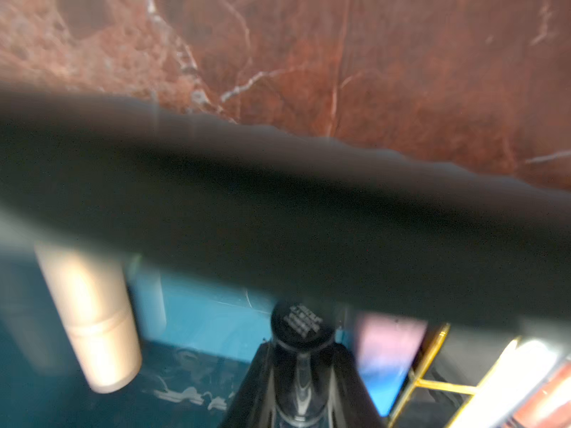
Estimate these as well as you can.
(1) The spot at pixel x=269, y=412 vs the spot at pixel x=168, y=278: is the first one nearer the camera?
Solution: Yes
(2) Length of the straight line joining the black lipstick located at x=301, y=322 and the spot at pixel x=309, y=336? I need it in centimetres.
Solution: 0.5 cm
(3) How far is the spot at pixel x=293, y=135 away from the spot at pixel x=316, y=110? I need it in centimetres.
Solution: 0.9 cm
(4) How far away from the viewer does the spot at pixel x=309, y=336 sit? I need it in centimetres.
Solution: 7.4 cm
(5) distance from camera to the spot at pixel x=316, y=110? I need it in centimetres.
Solution: 6.8 cm
(6) how far away is the spot at pixel x=145, y=102 from the spot at pixel x=300, y=103
I need it in centimetres.
Solution: 4.7 cm
(7) Less than 10 cm from the camera: is that where the black lipstick located at x=301, y=322 is?
Solution: Yes
(8) So how far away from us is the spot at pixel x=300, y=103 in this picture? I need it in centimetres.
Solution: 6.8 cm
